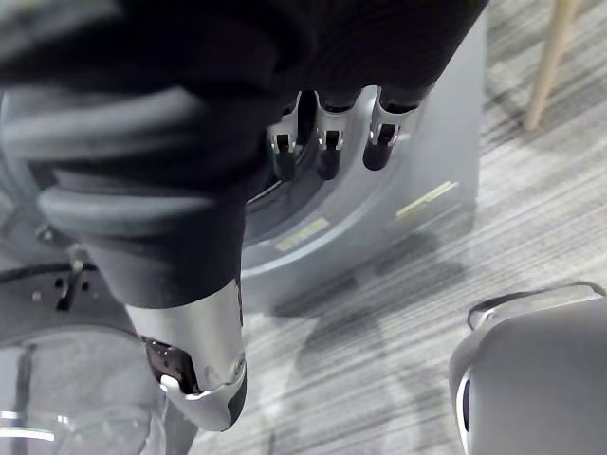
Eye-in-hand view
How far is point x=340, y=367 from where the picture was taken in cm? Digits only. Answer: 61.2
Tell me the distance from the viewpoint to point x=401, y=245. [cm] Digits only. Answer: 61.4
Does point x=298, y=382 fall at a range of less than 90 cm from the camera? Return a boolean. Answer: true
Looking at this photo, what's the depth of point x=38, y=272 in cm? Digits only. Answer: 30.1
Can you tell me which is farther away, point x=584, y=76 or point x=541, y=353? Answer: point x=584, y=76
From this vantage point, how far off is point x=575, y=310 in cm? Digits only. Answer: 11.1
